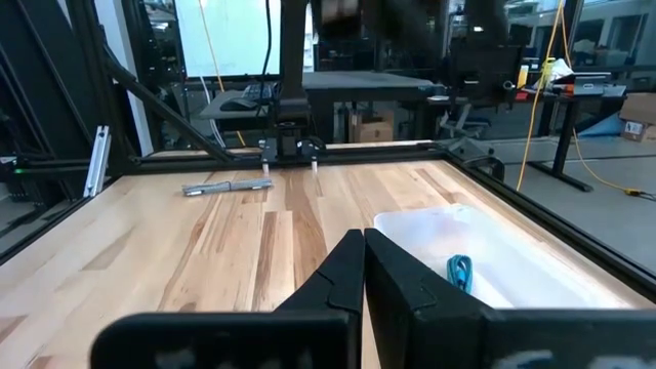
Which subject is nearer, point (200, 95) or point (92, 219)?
point (92, 219)

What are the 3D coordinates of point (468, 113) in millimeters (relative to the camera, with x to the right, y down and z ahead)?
(1432, -753, 3491)

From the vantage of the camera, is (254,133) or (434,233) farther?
(254,133)

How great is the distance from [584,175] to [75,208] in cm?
367.4

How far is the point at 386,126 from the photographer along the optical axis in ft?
11.214

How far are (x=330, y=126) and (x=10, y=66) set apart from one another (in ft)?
7.789

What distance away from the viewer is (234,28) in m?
2.636

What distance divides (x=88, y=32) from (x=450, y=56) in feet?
7.312

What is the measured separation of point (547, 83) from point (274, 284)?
2.902 meters

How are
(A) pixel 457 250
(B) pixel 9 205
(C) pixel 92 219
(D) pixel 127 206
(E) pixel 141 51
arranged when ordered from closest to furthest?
1. (A) pixel 457 250
2. (C) pixel 92 219
3. (D) pixel 127 206
4. (B) pixel 9 205
5. (E) pixel 141 51

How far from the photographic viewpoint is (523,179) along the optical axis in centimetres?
292.9

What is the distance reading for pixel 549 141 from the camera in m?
3.674

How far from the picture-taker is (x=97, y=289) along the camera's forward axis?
1.190 ft

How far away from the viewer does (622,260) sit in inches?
15.13

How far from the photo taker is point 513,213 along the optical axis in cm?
52.5

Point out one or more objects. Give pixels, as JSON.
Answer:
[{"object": "longer blue-grey cable", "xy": [228, 187]}]

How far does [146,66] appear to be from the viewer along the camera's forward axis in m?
3.220

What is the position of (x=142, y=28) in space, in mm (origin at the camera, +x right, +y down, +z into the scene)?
(-1816, -1485, 3110)
